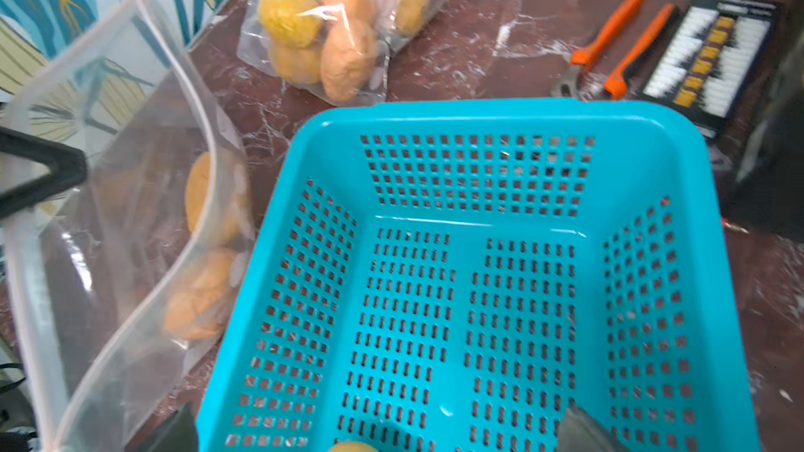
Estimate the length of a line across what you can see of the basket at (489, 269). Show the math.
Physical span ≈ 26.5 cm
Edges: (230, 324), (737, 324)
Span in pixels = 737 - 230 = 507 px
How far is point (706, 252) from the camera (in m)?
0.18
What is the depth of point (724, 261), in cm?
17.7
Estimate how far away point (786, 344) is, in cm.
23.9
